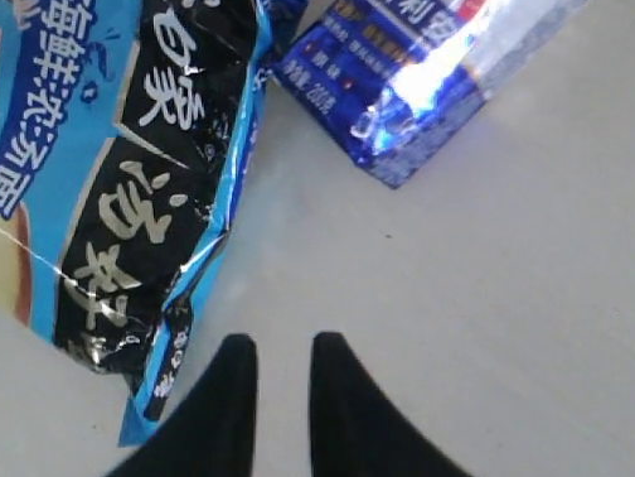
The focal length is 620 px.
[INFO] distance from camera to the spot at (614, 295) (cm): 18
[INFO] lens-to-spot at (92, 18) distance (cm): 20
[INFO] Euclidean distance the spot at (614, 295) to the spot at (189, 83) (cm): 14
